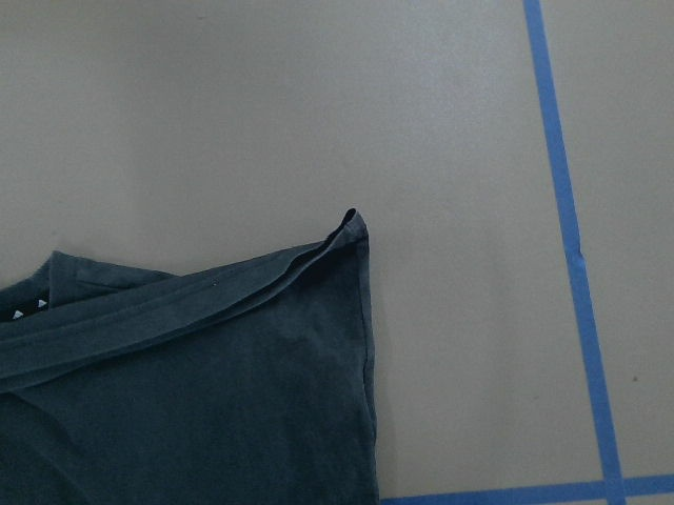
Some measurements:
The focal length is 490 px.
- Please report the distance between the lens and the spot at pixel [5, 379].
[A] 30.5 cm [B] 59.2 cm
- A
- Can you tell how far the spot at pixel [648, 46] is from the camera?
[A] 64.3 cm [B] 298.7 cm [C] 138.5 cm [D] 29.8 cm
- D
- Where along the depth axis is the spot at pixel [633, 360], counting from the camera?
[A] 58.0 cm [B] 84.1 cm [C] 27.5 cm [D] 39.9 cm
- C
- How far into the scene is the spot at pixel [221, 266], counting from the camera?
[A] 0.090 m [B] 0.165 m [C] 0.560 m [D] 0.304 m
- D
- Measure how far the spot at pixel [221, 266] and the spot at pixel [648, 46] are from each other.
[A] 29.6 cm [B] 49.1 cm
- A
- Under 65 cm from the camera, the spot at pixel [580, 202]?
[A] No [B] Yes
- B
